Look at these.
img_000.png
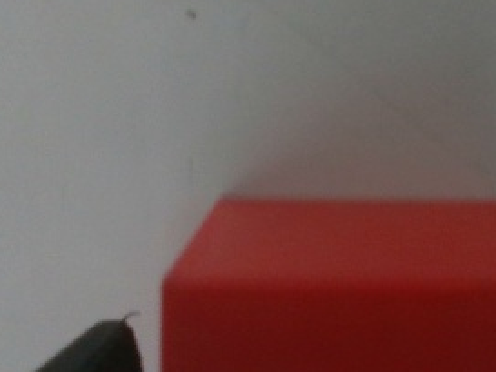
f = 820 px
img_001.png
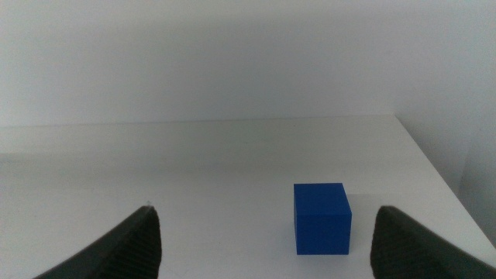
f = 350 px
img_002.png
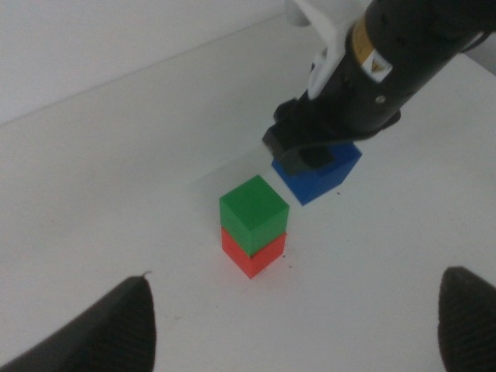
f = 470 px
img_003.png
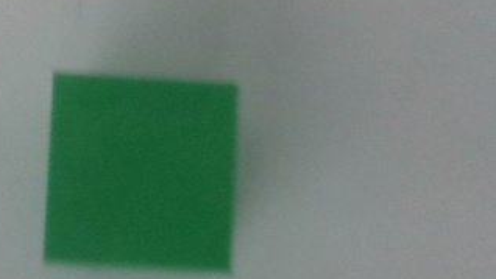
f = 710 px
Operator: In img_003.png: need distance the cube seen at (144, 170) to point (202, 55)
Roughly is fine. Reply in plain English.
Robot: ~3 inches
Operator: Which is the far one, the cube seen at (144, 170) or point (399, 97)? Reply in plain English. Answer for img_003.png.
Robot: Point (399, 97), I'd say.
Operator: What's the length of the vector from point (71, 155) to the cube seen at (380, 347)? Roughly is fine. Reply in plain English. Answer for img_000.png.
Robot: The distance is about 3 inches.
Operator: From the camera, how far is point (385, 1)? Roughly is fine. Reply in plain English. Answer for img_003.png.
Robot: I'd estimate 10 inches.
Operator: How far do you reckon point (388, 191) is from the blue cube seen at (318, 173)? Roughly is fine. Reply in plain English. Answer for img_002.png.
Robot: Looks like 10 inches.
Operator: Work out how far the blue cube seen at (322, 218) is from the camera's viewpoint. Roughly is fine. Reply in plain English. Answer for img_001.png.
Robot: Approximately 13 inches.
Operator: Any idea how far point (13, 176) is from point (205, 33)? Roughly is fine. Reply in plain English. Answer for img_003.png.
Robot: That's roughly 3 inches.
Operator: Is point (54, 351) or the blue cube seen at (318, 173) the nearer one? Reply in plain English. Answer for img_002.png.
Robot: Point (54, 351).
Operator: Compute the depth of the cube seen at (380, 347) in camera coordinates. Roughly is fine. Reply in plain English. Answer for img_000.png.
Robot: The cube seen at (380, 347) sits about 4 inches away.
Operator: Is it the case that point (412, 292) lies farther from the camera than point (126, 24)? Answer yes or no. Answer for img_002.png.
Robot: No.
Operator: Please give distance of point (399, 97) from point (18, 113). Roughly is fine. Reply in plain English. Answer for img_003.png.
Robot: Roughly 5 inches in a straight line.
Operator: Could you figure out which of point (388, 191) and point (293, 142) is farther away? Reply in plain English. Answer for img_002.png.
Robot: My answer is point (388, 191).
